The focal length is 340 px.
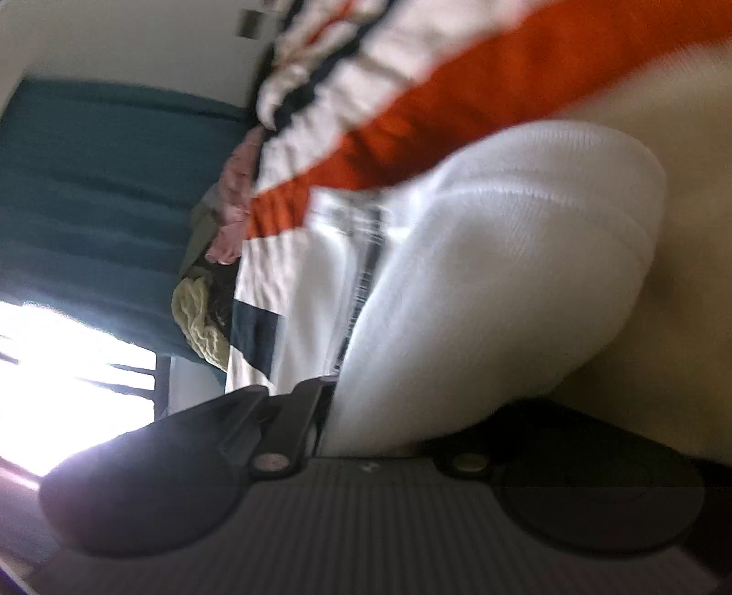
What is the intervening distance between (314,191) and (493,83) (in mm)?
273

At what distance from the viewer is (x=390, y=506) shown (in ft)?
0.153

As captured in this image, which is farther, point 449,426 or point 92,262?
point 92,262

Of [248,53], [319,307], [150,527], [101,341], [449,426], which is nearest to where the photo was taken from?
[150,527]

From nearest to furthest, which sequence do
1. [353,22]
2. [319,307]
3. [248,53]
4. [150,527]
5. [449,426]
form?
[150,527] < [449,426] < [319,307] < [353,22] < [248,53]

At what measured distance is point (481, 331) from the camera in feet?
0.230

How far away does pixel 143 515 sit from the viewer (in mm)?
36

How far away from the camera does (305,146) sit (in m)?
0.457

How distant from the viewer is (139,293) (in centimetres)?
142.7

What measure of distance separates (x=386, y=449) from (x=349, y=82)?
1.240 feet

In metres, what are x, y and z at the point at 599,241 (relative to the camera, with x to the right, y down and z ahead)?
(0.052, -0.010, 0.066)

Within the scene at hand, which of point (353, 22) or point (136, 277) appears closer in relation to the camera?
point (353, 22)

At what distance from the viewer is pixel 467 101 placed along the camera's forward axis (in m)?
0.165

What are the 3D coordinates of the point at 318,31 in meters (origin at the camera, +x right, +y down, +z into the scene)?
(-0.108, -0.509, 0.541)

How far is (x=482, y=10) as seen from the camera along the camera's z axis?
0.502 feet

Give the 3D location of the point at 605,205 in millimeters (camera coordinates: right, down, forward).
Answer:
(56, -19, 66)

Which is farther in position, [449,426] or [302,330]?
[302,330]

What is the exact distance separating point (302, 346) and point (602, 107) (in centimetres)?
32.0

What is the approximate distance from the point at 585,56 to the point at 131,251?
6.154 ft

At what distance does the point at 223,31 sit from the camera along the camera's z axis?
1.109 metres

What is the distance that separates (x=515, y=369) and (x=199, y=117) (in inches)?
83.05

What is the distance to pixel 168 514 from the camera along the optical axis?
3.8 centimetres

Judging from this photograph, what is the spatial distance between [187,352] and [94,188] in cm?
104.0
